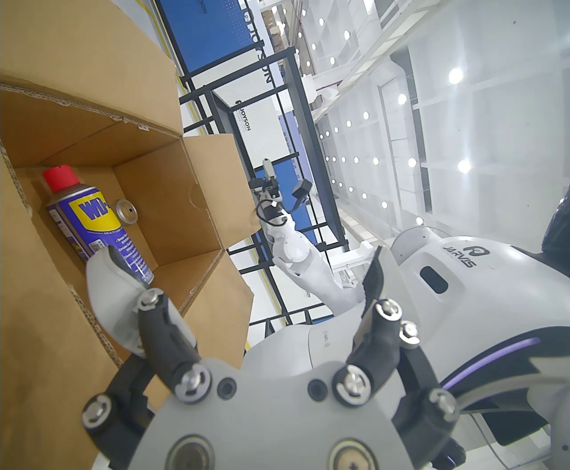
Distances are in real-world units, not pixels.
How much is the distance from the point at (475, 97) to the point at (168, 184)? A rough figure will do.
about 577 cm
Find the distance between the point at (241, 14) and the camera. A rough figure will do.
about 235 cm
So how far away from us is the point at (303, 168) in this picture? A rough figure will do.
about 306 cm
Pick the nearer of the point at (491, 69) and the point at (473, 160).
the point at (491, 69)
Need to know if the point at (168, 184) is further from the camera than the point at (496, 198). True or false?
false
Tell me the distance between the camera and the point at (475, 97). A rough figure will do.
about 366 cm
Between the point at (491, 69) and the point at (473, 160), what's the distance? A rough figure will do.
about 160 cm
